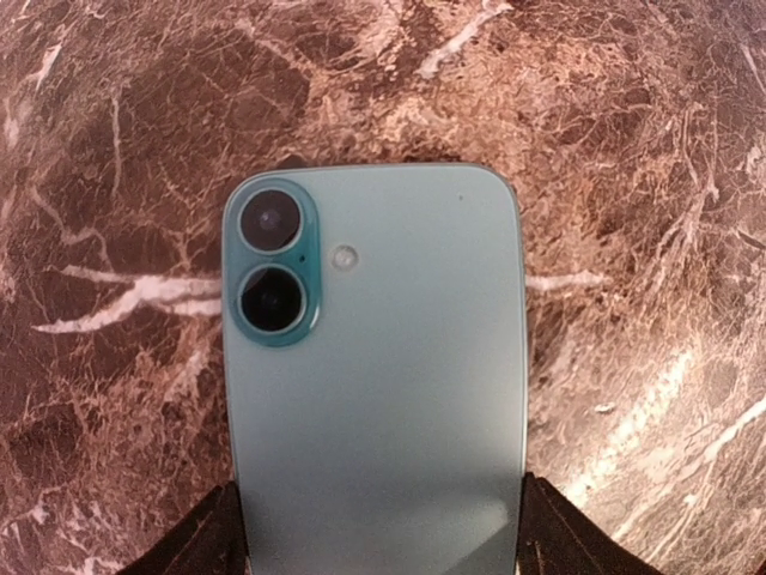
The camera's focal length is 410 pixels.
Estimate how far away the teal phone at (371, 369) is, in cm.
9.4
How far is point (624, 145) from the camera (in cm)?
9.9
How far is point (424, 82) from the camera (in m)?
0.101
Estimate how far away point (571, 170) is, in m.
0.099
